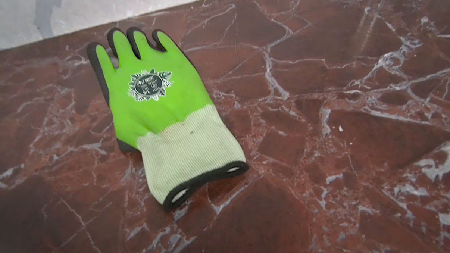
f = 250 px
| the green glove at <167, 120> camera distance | 0.235 m |
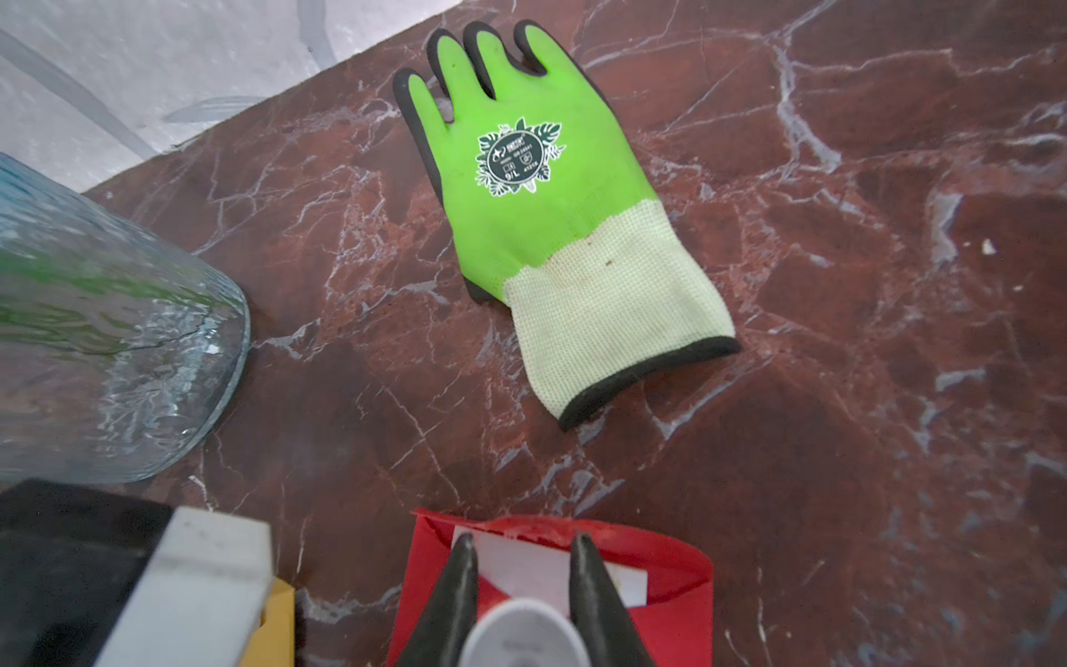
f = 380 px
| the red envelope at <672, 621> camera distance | 0.123 m |
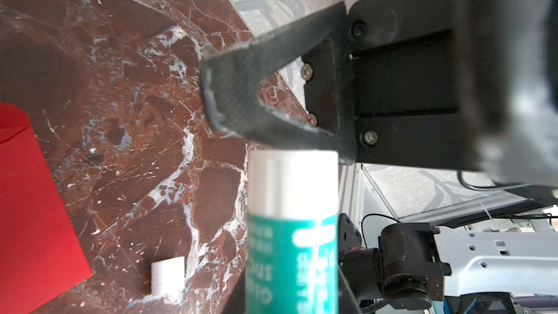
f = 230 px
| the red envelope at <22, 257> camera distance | 0.143 m |
